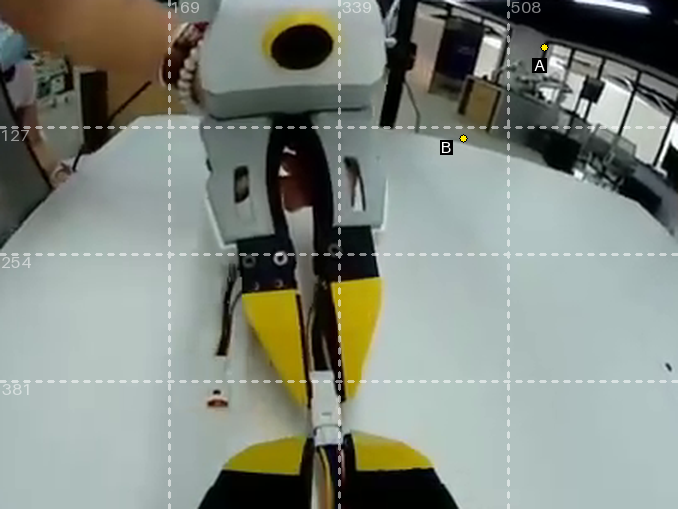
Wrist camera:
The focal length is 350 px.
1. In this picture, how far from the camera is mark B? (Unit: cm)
381.6 centimeters
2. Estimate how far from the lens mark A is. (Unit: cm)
470.8 centimeters
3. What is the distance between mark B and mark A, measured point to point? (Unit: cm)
343.9 centimeters
